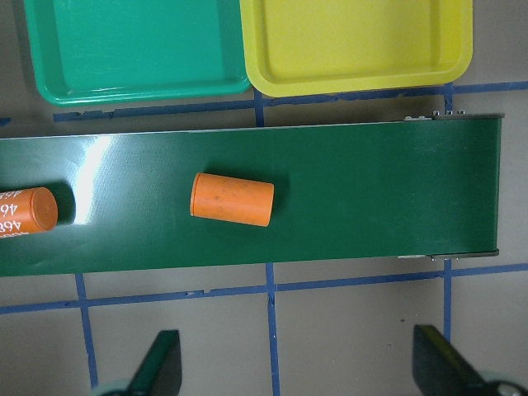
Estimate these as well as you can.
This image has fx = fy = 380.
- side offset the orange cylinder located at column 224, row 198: left: 2.1 in
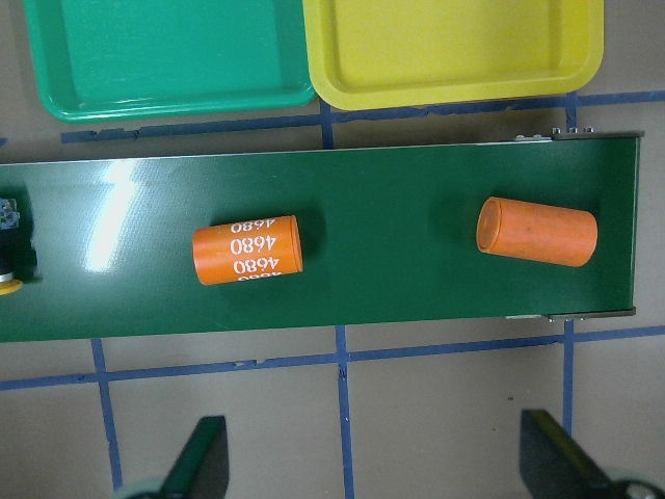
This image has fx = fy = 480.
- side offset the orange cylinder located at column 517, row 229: right: 5.2 in
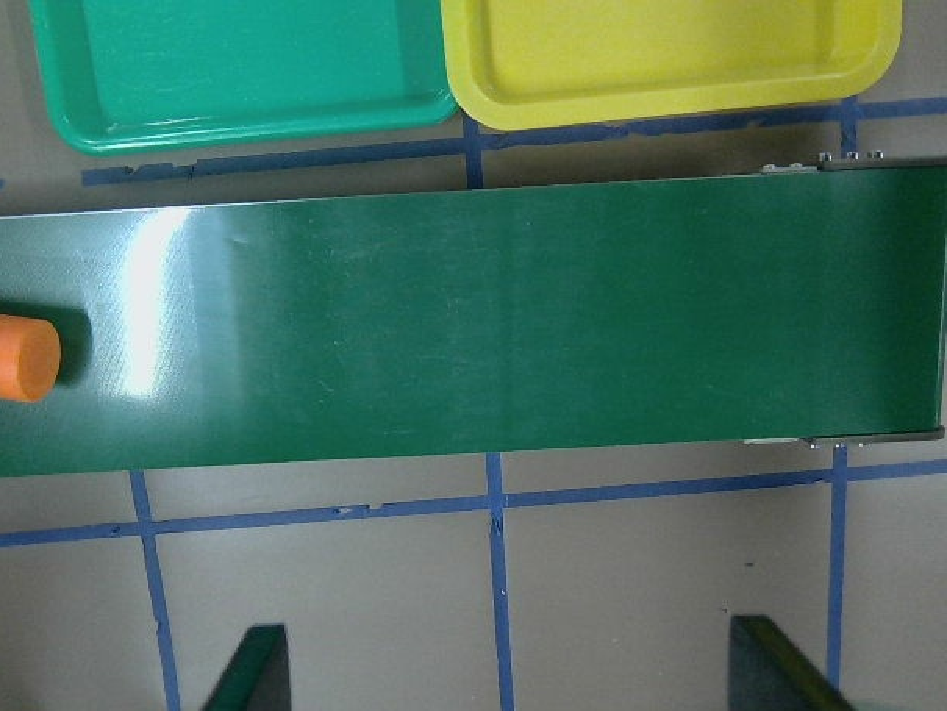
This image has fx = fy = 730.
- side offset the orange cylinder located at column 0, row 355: left: 10.0 in
